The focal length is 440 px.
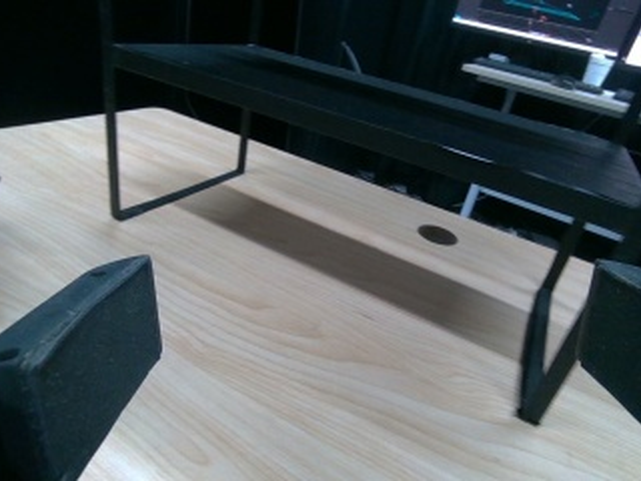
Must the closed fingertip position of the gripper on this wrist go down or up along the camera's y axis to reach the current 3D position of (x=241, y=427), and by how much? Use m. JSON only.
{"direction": "down", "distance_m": 0.107}

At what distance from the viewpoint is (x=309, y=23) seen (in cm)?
195.8

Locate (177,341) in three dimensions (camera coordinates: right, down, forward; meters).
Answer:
(-0.105, 0.075, 0.321)

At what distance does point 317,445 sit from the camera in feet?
0.87

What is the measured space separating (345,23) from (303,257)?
180.6 cm

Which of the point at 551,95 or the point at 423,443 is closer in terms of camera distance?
the point at 423,443

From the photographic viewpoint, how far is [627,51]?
1.65m

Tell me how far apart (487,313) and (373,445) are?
20.3cm

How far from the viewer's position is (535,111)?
5.568ft

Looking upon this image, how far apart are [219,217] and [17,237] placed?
0.621 ft

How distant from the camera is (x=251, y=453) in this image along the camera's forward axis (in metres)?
0.26

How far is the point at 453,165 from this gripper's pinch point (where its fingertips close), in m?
0.20

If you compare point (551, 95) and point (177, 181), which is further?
point (551, 95)

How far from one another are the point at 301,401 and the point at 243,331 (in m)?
0.08

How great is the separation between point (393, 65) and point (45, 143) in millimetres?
1873

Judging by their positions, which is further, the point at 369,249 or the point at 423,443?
the point at 369,249

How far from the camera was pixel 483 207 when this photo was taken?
228.3 centimetres

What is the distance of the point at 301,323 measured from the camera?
360 mm

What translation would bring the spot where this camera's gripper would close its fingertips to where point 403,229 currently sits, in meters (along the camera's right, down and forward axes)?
(0.094, -0.023, 0.436)

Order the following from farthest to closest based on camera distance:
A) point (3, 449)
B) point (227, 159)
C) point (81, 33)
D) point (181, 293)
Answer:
1. point (81, 33)
2. point (227, 159)
3. point (181, 293)
4. point (3, 449)

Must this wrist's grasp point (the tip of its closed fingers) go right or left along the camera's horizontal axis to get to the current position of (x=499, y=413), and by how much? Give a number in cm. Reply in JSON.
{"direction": "right", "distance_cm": 11.9}

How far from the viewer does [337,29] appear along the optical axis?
1949mm

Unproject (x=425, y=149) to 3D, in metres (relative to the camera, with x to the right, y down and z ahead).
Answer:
(0.070, -0.060, 0.287)

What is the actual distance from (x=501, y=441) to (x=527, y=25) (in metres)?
1.95

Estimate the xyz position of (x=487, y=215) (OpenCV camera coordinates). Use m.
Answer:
(0.889, -0.133, 2.294)

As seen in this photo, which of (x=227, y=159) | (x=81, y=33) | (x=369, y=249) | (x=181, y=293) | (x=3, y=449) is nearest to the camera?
(x=3, y=449)

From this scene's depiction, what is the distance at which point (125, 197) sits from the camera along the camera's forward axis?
494mm
